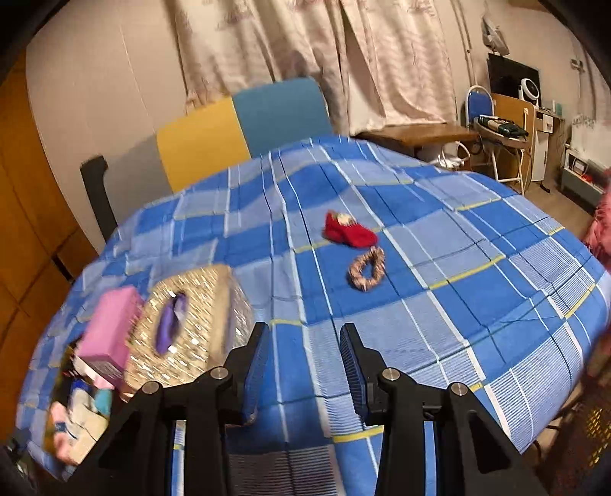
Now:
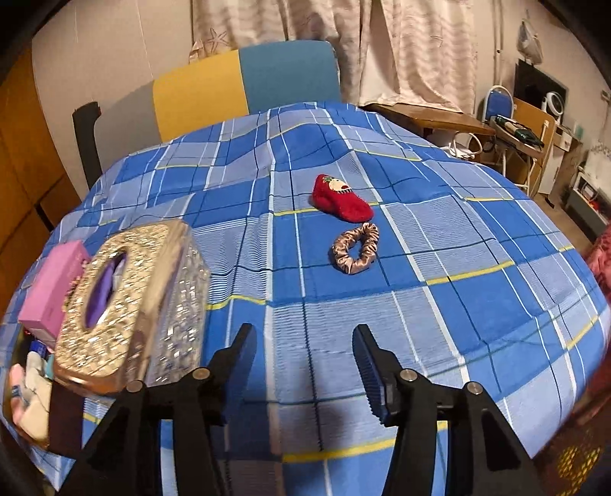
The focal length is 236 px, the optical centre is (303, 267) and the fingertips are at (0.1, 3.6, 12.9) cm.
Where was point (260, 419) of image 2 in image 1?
[311, 412]
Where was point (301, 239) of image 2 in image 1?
[321, 269]
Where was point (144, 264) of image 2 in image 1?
[204, 300]
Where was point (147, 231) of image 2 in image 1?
[197, 275]
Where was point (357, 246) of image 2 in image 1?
[368, 268]
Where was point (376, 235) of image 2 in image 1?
[383, 256]
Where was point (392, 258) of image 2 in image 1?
[398, 272]
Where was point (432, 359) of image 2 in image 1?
[441, 346]
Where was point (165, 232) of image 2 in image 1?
[214, 274]
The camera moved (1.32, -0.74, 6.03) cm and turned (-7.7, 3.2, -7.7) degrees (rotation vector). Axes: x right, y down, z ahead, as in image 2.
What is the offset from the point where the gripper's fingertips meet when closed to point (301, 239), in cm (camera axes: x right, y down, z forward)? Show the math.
In image 1: (321, 269)
Lens distortion: small
Without the rotation = (321, 269) rotated by (7.7, -3.2, 7.7) degrees = (310, 239)
Parallax in x = 310 - 301 = 9 px, too small to triangulate
Depth ≈ 31.1 cm
Right of the camera = (x - centre x) · depth / focal length = (301 - 303) · 31.1 / 236 = -0.3 cm
Down from the camera = (y - centre y) · depth / focal length = (239 - 267) · 31.1 / 236 = -3.7 cm
From the fingertips = (right, down, depth) - fingertips = (-0.3, -3.7, 31.1) - (0.1, 3.6, 12.9) = (-0.4, -7.3, 18.2) cm
Between the fingers? no
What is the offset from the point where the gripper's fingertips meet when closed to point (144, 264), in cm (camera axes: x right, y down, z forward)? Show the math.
In image 1: (204, 300)
Lens distortion: too large to triangulate
Depth ≈ 15.5 cm
Right of the camera ≈ -12.5 cm
Down from the camera ≈ -0.2 cm
From the fingertips = (right, down, depth) - fingertips = (-12.5, -0.2, 15.5) - (0.1, 3.6, 12.9) = (-12.6, -3.8, 2.6) cm
Between the fingers? no
